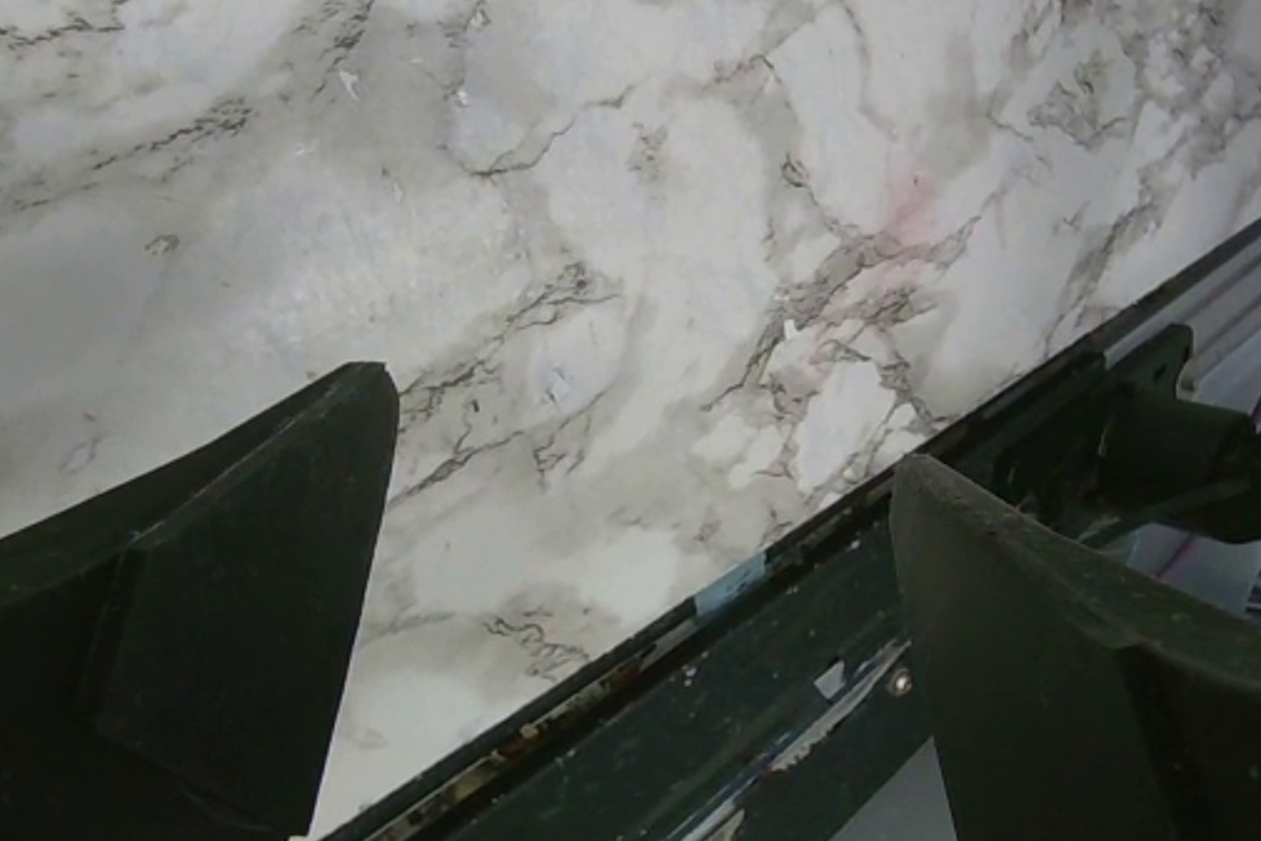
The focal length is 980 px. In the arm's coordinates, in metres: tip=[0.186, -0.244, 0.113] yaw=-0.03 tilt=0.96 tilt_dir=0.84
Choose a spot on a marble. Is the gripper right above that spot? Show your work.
Marble: at (705, 106)
Where the gripper would land: (341, 377)
Error right in the image ≈ 0.112 m
Error up in the image ≈ 0.063 m
Image right, in the arm's axes = (cos(yaw), sin(yaw)) = (cos(-0.03), sin(-0.03)) = (1.000, -0.030)
Image up, in the arm's axes = (-sin(yaw), cos(yaw)) = (0.030, 1.000)
Move = error right × image right + error up × image up = 0.112 × (1.000, -0.030) + 0.063 × (0.030, 1.000) = (0.114, 0.060) m
Target = tip + move = (0.186, -0.244) + (0.114, 0.060) = (0.300, -0.184) m
Length of the move = √(0.114² + 0.060²) = 0.129 m
Lined up (within 0.02 m)? 0.129 ≥ 0.02, so no
